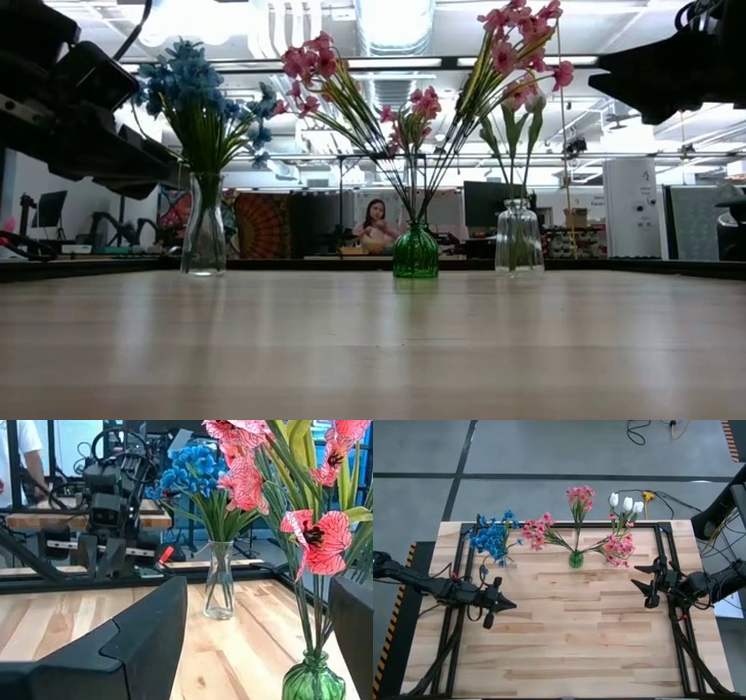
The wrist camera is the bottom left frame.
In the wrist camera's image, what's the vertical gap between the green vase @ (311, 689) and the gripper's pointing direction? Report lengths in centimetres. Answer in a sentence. You need 21.5 centimetres down.
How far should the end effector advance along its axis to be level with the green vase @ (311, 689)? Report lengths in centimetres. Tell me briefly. 17.2 centimetres more.
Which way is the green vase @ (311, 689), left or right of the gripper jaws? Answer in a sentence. Pretty sure it's right.
